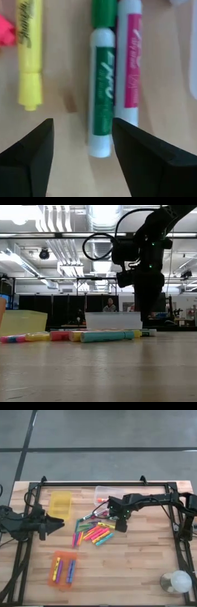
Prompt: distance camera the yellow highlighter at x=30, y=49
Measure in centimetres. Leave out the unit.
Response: 11.7

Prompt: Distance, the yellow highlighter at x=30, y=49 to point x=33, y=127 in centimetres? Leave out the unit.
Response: 6.3

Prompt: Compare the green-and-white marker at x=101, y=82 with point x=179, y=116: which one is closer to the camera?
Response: green-and-white marker at x=101, y=82

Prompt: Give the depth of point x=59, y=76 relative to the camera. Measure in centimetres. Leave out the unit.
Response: 13.6

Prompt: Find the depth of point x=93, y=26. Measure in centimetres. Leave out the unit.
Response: 12.3

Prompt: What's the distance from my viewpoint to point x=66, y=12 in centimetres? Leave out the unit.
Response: 12.8

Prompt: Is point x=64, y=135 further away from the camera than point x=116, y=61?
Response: Yes.

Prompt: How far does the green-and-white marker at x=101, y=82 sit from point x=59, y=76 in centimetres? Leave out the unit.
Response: 3.5

